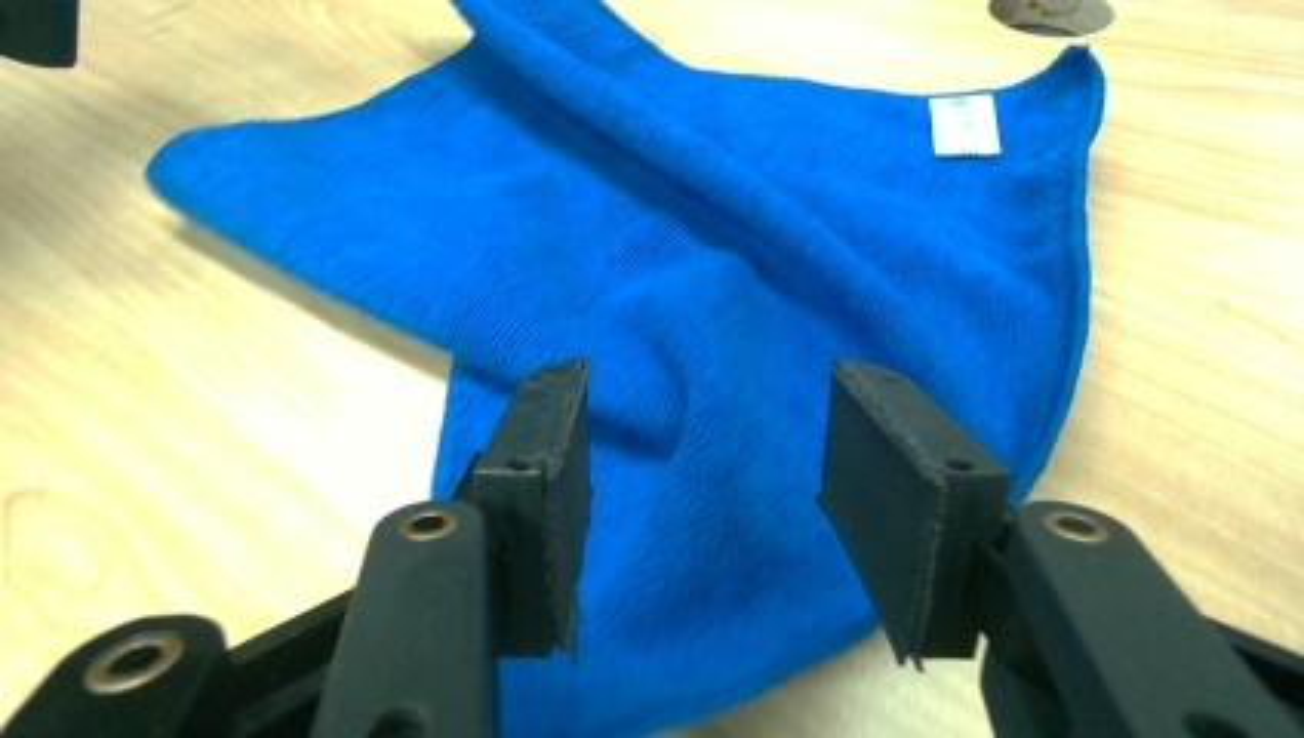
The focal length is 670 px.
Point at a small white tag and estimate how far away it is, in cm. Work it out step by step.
Pixel: (967, 133)
Opposite edges: (933, 126), (994, 126)
Span in pixels = 994 − 933 = 61 px
Real span ≈ 2.0 cm
Distance = focal length × real span / span in pixels = 670 × 2.0 / 61 = 22.0 cm
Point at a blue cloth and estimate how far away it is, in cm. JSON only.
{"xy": [708, 229], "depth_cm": 20.8}
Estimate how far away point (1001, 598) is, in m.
0.067
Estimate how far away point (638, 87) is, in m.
0.265
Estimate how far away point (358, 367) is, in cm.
19.2
